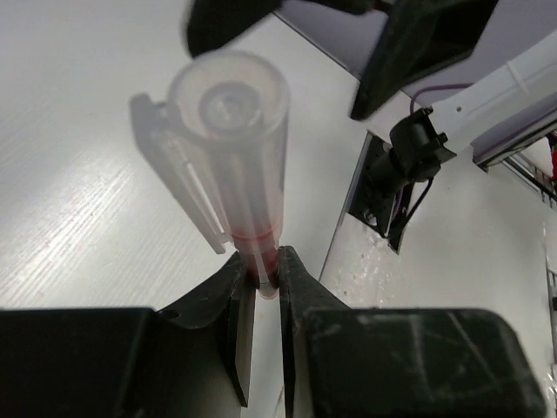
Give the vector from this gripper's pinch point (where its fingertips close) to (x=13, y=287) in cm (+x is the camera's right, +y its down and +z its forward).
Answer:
(-23.3, 5.0, 15.1)

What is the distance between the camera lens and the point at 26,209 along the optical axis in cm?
33.1

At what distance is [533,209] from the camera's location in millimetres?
831

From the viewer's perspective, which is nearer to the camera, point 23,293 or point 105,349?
point 105,349

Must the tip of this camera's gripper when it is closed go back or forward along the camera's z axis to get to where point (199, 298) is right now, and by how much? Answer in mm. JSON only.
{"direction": "back", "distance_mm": 63}

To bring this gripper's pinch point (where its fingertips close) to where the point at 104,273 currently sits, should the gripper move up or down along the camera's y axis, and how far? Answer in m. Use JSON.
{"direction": "down", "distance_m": 0.044}

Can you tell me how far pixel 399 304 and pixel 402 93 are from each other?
0.493 metres

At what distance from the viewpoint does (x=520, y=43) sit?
60.2 cm

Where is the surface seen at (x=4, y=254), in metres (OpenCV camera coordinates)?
(-0.253, 0.037, 0.308)

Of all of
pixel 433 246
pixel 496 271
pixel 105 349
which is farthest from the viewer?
pixel 496 271

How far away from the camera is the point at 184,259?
1.260ft

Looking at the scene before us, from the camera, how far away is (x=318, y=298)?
3.37 inches

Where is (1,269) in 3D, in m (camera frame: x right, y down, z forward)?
(-0.251, 0.050, 0.302)

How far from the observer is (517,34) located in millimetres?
598

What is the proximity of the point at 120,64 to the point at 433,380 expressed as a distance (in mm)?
530

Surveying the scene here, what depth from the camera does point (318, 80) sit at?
0.648 metres

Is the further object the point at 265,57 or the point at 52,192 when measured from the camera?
the point at 265,57

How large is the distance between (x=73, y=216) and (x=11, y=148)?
0.313ft

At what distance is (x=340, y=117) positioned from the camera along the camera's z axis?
63.0cm

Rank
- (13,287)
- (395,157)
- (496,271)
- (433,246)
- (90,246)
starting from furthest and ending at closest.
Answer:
(496,271) > (433,246) > (395,157) > (90,246) > (13,287)

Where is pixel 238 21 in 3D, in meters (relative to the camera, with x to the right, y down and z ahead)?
(-0.017, -0.074, 0.130)

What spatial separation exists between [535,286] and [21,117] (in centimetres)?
90.5

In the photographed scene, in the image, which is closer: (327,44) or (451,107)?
(451,107)

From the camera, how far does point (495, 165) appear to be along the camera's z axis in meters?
0.834

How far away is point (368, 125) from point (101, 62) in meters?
0.461

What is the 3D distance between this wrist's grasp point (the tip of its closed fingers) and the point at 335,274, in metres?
0.340

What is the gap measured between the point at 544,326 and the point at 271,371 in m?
0.583
